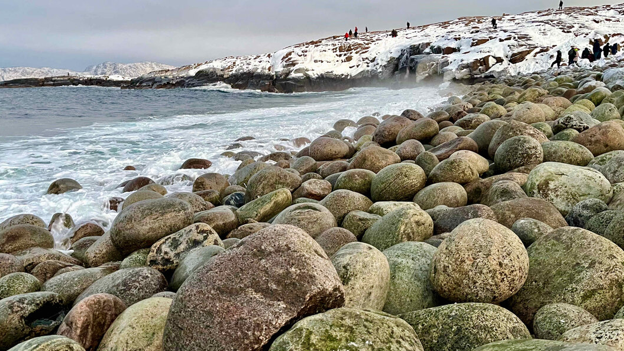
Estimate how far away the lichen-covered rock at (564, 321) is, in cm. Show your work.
Edges: (535, 336), (589, 312)
Actual size ≈ 36.4 cm
Apparent size = √((589 − 535)² + (336 − 312)²) = 59 px
Focal length ≈ 450 px
Distance = focal length × actual size ÷ apparent size = 450 × 36.4 ÷ 59 = 277.6 cm
